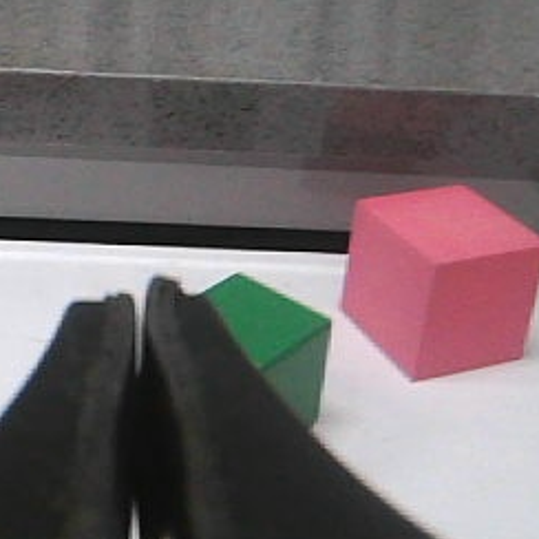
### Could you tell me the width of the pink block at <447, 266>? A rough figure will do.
8 centimeters.

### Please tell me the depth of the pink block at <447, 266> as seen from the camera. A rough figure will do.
45 centimeters.

